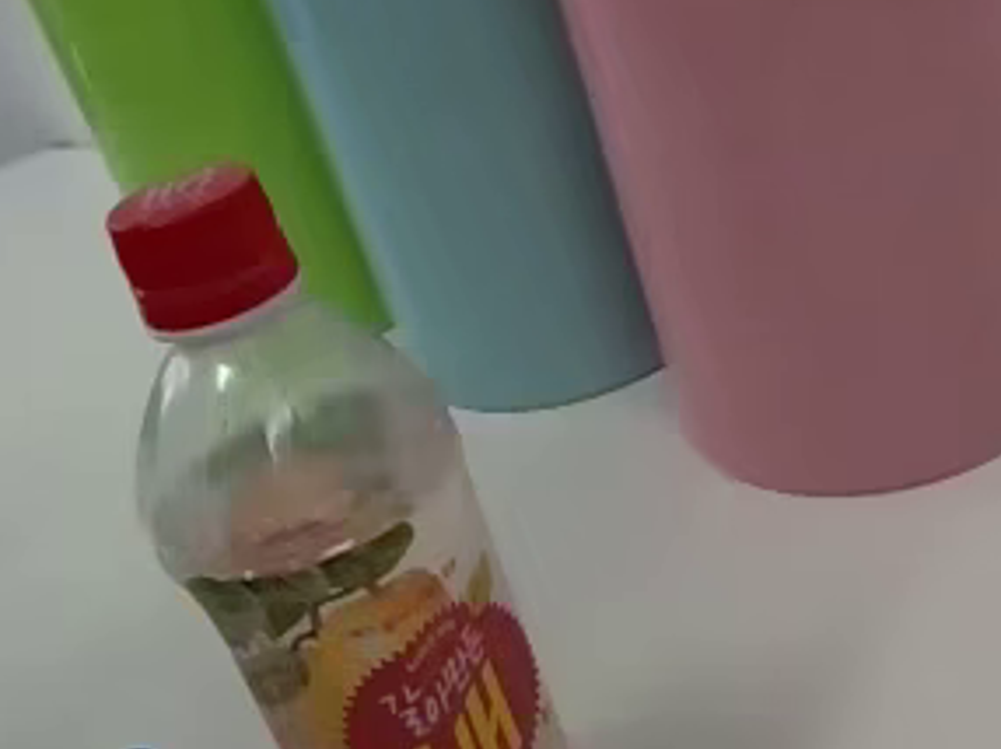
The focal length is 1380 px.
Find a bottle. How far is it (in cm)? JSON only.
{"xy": [365, 642], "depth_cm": 28.3}
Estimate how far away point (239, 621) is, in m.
0.279
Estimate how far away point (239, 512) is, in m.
0.268
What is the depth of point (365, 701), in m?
0.290
